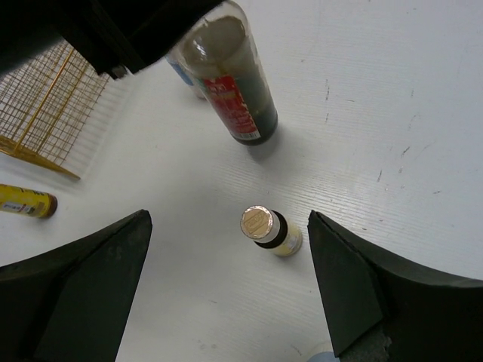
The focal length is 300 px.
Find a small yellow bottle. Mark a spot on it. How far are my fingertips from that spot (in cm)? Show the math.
Where the fingertips would meet: pixel (229, 218), depth ≈ 14.9 cm
Small yellow bottle: pixel (17, 200), depth ≈ 44.2 cm
Forward = object depth − fingertip depth = 44.2 − 14.9 = 29.3 cm
Right of the fingertips ≈ -33.2 cm
Down from the fingertips ≈ 0.6 cm
Total distance = √(forward² + right² + down²) = √(29.3² + (-33.2)² + 0.6²) = 44.3 cm
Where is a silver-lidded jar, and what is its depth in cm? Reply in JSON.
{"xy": [274, 233], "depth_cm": 24.3}
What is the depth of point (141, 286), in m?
0.418
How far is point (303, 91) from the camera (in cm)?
42.2
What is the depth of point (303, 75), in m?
0.429
